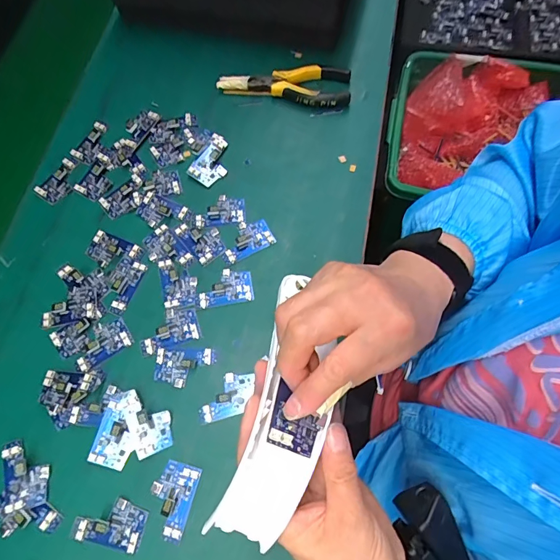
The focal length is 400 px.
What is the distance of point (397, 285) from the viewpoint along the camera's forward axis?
0.813 ft

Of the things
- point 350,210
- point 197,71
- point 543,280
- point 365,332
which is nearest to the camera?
point 365,332

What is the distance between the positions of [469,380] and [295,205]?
0.812ft

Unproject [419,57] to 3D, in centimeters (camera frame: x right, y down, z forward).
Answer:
(25.5, -40.6, 72.3)

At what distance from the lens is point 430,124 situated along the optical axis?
0.686m

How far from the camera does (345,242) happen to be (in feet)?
1.399

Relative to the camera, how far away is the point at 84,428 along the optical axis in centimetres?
36.3

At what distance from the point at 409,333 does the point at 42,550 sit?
1.144 feet

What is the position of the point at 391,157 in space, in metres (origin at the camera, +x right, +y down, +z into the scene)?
(0.189, -0.208, 0.672)

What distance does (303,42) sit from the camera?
1.615 feet

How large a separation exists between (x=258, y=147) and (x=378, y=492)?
408 millimetres

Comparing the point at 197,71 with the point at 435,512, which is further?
the point at 197,71

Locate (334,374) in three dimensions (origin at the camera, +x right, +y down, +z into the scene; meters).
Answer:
(0.030, 0.052, 0.219)

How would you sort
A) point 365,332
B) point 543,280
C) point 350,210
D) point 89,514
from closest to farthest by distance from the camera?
point 365,332 → point 543,280 → point 89,514 → point 350,210

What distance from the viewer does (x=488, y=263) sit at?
310mm

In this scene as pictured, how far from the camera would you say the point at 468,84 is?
27.63 inches

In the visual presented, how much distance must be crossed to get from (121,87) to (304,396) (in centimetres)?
46.4

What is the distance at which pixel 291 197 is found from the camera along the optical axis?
0.440m

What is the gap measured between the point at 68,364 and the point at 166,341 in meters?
0.095

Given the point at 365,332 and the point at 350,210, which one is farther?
the point at 350,210

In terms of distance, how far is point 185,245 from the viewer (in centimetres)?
42.5

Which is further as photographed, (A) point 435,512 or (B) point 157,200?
(B) point 157,200

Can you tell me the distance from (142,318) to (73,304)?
0.072m
